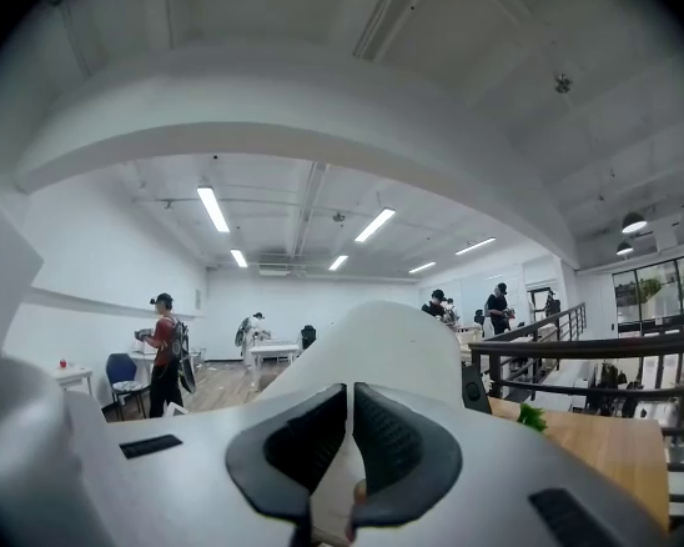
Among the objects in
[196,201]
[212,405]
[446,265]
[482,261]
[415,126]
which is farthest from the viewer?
[446,265]

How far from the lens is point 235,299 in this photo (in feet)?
19.657

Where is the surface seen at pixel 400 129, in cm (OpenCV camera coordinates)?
(40.3, -104.5, 116.5)

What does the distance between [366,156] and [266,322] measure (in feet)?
19.993

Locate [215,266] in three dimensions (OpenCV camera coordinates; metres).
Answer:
(-4.421, -0.302, 5.980)

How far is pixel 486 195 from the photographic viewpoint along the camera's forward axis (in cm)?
141.2

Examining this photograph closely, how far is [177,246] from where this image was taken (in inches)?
156.36

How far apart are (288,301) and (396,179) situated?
5748mm

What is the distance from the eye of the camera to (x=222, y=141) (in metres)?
0.899

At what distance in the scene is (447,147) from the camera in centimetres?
133.6

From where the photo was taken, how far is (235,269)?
20.403ft

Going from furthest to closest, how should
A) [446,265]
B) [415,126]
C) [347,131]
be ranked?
1. [446,265]
2. [415,126]
3. [347,131]

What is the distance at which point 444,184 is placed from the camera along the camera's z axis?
1.329 metres

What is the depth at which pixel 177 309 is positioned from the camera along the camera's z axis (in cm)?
397.3

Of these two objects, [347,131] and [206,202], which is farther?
[206,202]

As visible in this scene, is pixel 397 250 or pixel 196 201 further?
pixel 397 250

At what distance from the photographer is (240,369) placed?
4713 millimetres

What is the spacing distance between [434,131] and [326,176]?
7.329ft

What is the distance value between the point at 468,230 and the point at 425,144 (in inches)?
203.66

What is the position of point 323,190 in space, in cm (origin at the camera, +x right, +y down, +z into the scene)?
(-35.8, -162.9, 358.3)

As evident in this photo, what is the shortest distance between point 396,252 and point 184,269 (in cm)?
669.2

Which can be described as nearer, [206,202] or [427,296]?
[206,202]

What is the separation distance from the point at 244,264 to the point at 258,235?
978 mm
